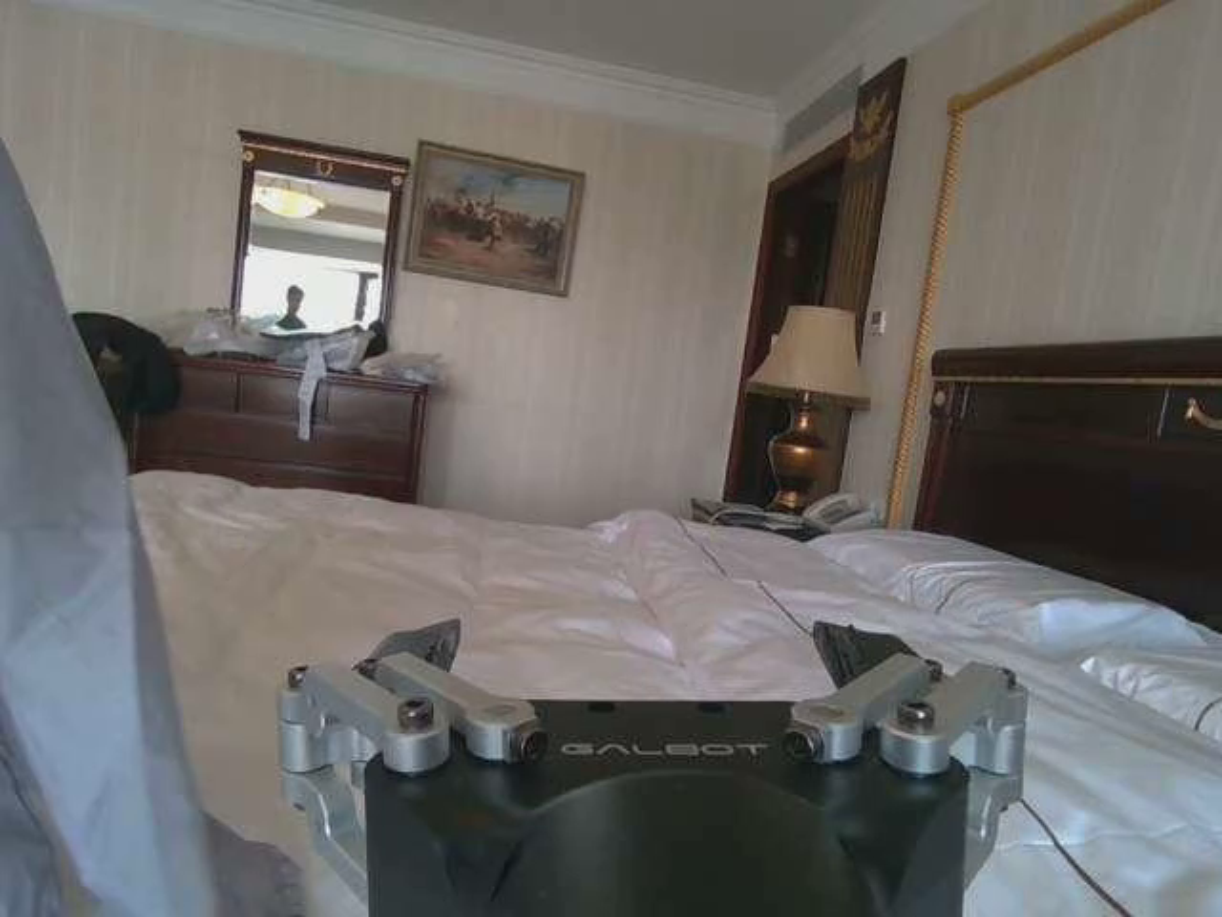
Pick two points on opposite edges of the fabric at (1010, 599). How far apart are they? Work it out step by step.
Real size ≈ 74.1 cm
Endpoints: (819, 538), (1167, 649)
Size in pixels = √((1167 − 819)² + (649 − 538)²) = 365 px
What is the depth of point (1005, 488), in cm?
190.4
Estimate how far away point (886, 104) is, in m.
2.740
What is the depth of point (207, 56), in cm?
335.6
